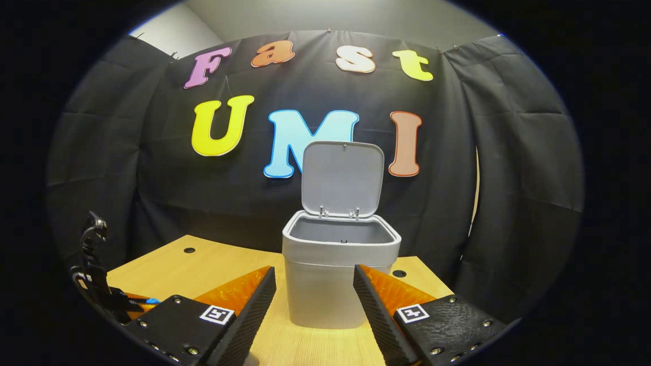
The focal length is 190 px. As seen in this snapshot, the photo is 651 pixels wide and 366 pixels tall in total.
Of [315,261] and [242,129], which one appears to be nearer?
[315,261]

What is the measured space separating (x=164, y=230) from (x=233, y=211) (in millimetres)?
467

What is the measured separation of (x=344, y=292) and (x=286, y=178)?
1.658 ft

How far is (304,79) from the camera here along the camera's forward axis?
651 mm

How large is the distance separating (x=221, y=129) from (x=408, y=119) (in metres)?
0.787

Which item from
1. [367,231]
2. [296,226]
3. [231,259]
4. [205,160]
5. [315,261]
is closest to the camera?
[315,261]

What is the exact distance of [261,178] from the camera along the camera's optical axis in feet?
2.190

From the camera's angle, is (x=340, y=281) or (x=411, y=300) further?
(x=340, y=281)

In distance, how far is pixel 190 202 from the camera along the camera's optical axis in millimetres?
646

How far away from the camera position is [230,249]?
2.157 ft

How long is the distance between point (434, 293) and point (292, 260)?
53.2 cm

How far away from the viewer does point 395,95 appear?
0.664 m

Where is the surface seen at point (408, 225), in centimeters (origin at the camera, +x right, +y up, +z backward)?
(38.4, -21.6, -74.4)

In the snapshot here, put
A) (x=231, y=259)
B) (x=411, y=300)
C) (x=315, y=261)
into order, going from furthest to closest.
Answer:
1. (x=231, y=259)
2. (x=315, y=261)
3. (x=411, y=300)

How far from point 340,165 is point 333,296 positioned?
0.324 metres

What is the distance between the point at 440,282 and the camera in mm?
474

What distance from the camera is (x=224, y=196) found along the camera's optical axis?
65.9 cm

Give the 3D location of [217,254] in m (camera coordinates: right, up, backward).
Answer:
(-0.437, -0.328, -0.584)

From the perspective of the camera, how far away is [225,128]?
0.627 m

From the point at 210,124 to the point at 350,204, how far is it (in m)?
0.669

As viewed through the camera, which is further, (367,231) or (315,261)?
(367,231)

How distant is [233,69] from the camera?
623 mm

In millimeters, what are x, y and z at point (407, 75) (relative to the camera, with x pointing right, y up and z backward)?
(405, 597, -658)
